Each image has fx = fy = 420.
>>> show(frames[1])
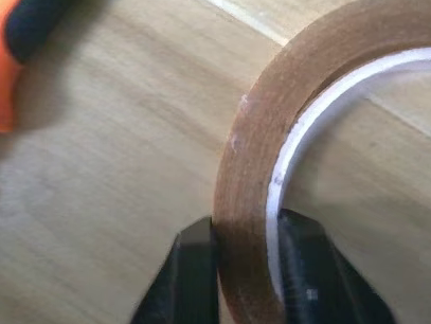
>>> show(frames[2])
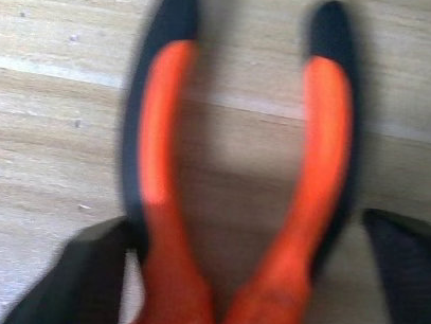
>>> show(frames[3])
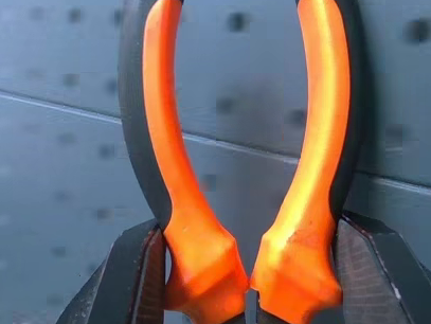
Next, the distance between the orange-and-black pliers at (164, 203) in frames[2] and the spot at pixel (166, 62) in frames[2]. 36 mm
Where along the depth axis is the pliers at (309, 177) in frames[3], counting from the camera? 87 mm
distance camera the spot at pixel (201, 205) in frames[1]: 108 mm
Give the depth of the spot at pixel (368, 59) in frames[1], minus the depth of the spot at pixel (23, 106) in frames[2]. -20 mm
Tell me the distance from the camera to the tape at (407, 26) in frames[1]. 102 mm
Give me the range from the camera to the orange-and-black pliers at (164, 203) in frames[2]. 101 mm
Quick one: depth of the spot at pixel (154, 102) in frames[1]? 108 mm
